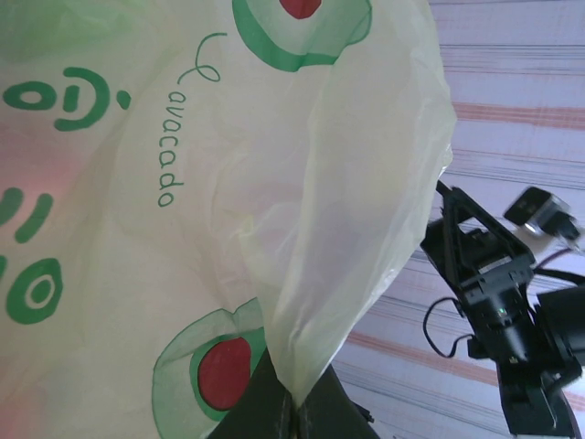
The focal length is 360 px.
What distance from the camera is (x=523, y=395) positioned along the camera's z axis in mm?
346

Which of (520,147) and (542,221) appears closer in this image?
(542,221)

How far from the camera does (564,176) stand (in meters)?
0.637

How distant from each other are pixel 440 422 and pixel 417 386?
9.8 centimetres

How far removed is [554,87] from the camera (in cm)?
62.1

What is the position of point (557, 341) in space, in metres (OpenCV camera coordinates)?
(0.248, 0.115, 0.325)

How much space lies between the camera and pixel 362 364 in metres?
0.851

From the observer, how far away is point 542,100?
0.630m

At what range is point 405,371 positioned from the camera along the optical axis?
0.815 metres

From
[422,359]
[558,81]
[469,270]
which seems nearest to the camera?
[469,270]

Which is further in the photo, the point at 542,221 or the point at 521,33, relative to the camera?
the point at 521,33

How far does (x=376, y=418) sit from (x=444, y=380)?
205 mm

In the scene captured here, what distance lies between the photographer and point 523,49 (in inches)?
24.73

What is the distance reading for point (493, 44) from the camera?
64.4cm

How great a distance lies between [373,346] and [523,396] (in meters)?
0.504

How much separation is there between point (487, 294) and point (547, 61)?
20.75 inches

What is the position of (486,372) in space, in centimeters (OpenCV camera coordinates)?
(41.7, 32.7, 74.3)

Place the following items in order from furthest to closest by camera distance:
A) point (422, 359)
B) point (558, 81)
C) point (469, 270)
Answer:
point (422, 359), point (558, 81), point (469, 270)

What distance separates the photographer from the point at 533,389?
1.115 feet

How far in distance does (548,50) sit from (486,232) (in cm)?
49.1

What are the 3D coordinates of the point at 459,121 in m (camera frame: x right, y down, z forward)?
(0.331, -0.186, 0.686)

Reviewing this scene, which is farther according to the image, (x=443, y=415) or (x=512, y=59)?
(x=443, y=415)

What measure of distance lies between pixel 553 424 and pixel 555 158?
1.597 ft
